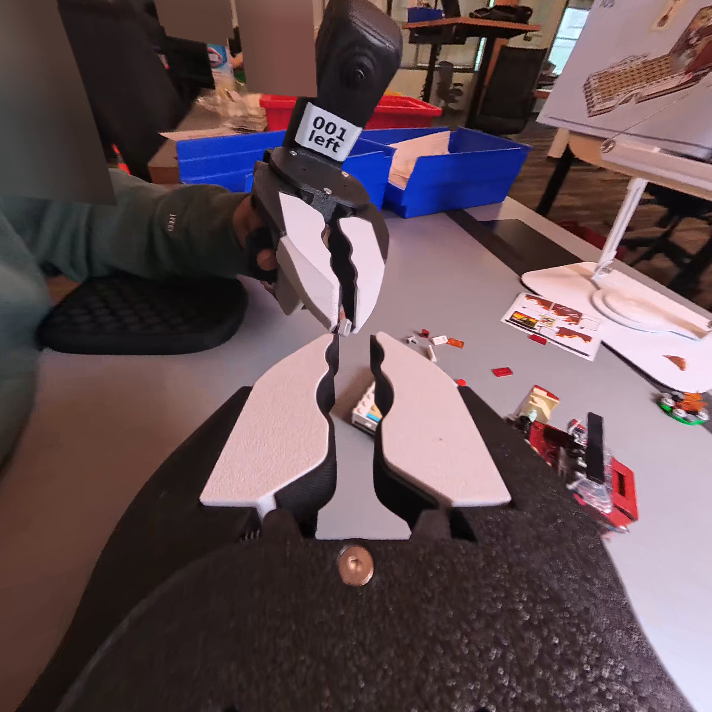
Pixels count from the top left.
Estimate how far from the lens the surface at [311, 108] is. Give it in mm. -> approx. 188 millimetres
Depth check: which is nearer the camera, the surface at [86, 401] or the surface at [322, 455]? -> the surface at [322, 455]
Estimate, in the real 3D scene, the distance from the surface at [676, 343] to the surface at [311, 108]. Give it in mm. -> approx. 433 millimetres
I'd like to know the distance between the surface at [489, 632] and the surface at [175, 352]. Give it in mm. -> approx. 309 millimetres
